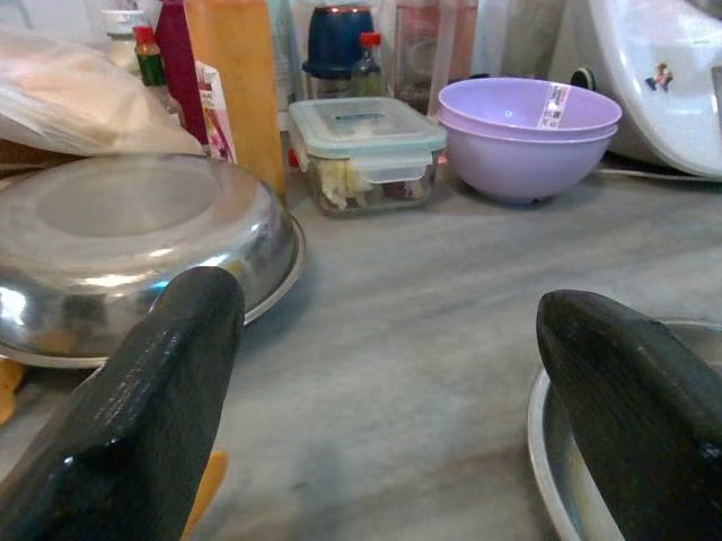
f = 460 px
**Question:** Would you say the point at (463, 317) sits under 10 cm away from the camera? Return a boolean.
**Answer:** false

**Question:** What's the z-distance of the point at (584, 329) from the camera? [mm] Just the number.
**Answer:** 83

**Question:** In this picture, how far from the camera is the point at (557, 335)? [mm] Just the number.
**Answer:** 93

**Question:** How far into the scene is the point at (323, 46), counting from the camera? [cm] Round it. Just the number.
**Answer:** 51

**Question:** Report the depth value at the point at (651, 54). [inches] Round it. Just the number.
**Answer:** 16

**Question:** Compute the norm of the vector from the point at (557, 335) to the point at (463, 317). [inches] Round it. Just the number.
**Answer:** 6

